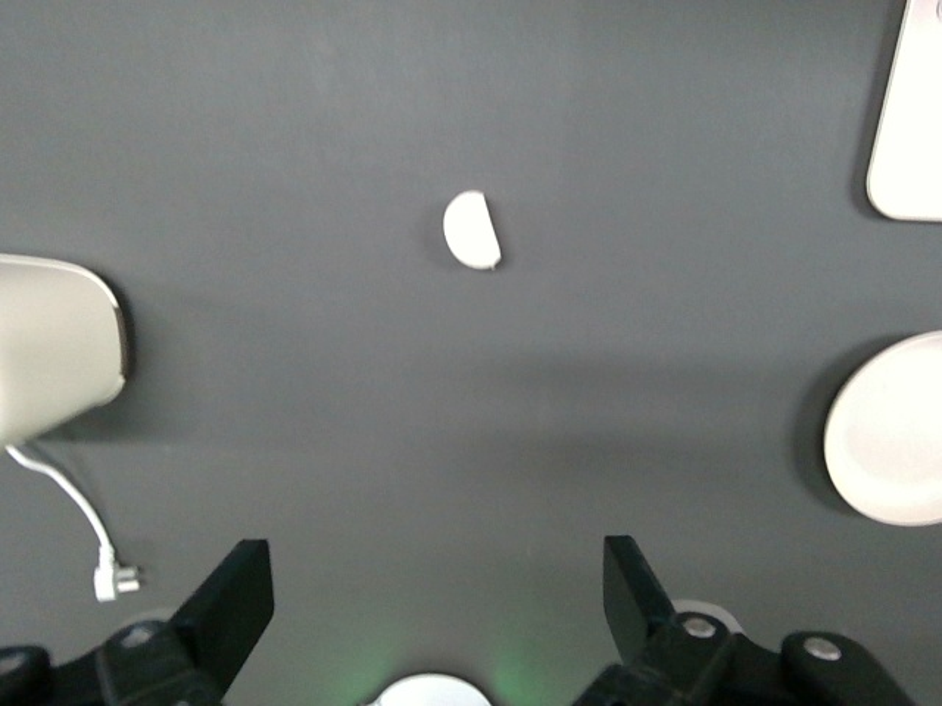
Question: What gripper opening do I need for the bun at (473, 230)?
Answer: 4.4 centimeters

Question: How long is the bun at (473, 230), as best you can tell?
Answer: 6.7 centimeters

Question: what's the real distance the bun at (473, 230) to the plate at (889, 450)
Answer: 46.9 centimeters

